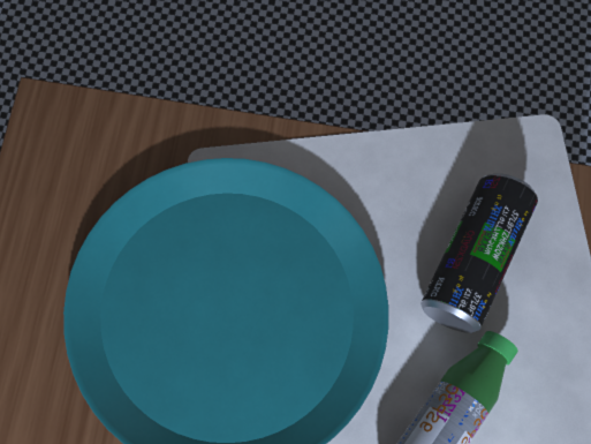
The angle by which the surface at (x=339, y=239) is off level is 28 deg.
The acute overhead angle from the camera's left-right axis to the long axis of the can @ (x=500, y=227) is 63 deg.
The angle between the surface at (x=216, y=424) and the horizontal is 0 deg.
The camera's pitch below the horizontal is 72 deg.
